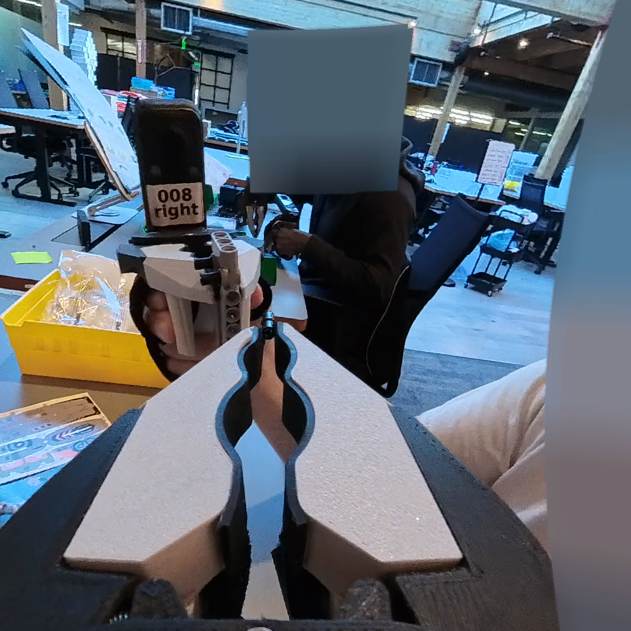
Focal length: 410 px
1. The yellow bin seen at 78,352 nearer to the lens than the beam seen at 230,288? Write 1 for yes and 0 for no.
0
2. Pixel 68,525 nearer to the lens than pixel 24,123? Write 1 for yes and 0 for no.
1
3. Pixel 86,221 nearer to the lens than pixel 63,577? Write 1 for yes and 0 for no.
0
4. Pixel 137,180 nearer to the lens than pixel 237,494? Write 1 for yes and 0 for no.
0
5. In this picture, how far from the camera is pixel 470,537?
6.6cm
6. For the log: distance between the yellow bin seen at 78,352 and pixel 86,221?
66.8cm
7. Q: distance between pixel 68,525 and the beam seen at 230,288?
11.7cm
8. Find the real distance, not the image one, between pixel 137,180 and pixel 24,123.
354.0cm
